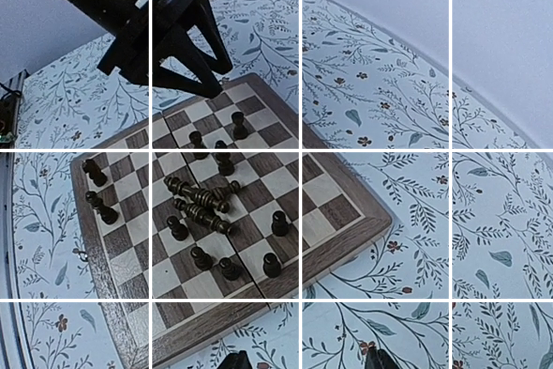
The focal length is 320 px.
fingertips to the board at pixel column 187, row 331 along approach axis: 0.111 m
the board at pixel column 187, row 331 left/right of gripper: left
